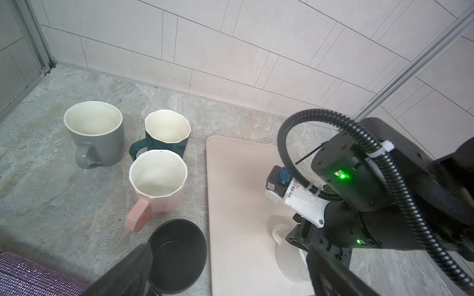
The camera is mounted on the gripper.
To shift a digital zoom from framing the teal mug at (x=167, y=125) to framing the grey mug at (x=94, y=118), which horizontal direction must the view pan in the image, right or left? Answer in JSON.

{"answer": "left"}

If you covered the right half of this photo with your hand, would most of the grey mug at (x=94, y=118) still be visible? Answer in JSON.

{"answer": "yes"}

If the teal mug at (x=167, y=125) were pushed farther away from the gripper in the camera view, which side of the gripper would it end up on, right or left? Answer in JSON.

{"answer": "left"}

